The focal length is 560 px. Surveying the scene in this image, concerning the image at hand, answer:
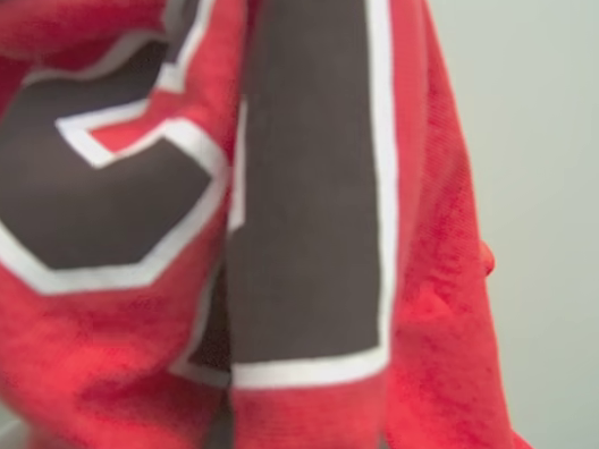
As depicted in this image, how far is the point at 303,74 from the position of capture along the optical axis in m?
0.066

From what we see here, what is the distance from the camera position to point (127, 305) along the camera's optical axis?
7.4cm

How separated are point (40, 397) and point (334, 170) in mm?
48

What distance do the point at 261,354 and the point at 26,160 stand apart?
0.040 meters

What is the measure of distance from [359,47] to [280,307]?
3.2 cm

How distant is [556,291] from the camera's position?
64.0 centimetres

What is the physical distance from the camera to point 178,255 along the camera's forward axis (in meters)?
0.075

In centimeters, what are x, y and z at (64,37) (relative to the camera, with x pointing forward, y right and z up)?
(7.9, -3.3, 2.6)

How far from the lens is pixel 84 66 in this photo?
82 mm

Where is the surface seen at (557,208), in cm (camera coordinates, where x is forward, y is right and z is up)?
(62.0, 27.9, 1.6)

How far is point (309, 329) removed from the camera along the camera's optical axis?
0.210 ft

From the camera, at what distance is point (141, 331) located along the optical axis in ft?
0.247

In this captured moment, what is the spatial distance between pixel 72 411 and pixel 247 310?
0.029 metres

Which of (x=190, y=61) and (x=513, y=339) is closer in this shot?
(x=190, y=61)

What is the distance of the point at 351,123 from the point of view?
0.067m

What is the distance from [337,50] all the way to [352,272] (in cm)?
2.6

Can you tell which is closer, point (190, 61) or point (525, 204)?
point (190, 61)

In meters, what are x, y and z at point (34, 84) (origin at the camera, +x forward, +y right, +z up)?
(0.082, -0.039, 0.020)

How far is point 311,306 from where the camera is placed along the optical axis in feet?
0.211

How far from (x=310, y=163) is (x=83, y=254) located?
3.2cm

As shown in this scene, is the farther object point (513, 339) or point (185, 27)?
point (513, 339)
